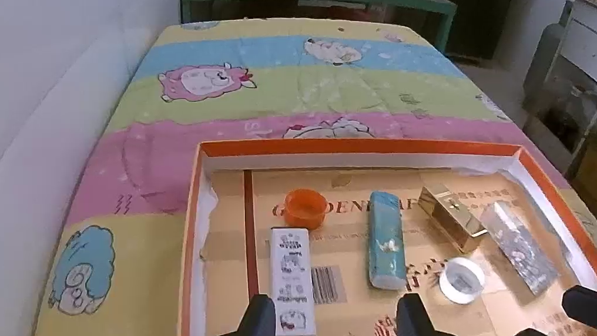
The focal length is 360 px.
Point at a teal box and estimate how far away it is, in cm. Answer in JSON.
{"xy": [385, 239], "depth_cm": 23.7}
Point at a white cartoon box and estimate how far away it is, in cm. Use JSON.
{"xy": [291, 270], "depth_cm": 21.0}
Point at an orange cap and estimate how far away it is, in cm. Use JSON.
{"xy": [305, 207], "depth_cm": 25.7}
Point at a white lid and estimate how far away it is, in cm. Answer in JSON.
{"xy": [463, 280], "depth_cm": 22.2}
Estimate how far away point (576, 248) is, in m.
0.257
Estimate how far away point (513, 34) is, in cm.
195.0
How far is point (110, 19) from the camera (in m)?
0.328
